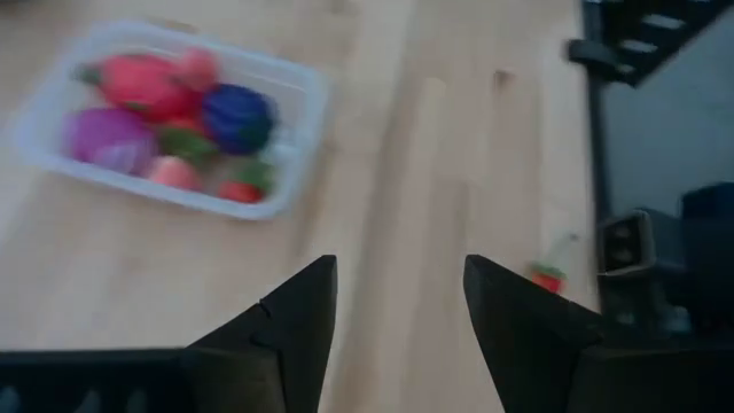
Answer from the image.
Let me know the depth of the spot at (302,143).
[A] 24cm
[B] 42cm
A

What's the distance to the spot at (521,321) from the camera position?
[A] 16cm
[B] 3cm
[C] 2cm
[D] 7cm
D

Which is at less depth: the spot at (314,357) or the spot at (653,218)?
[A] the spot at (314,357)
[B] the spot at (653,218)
A

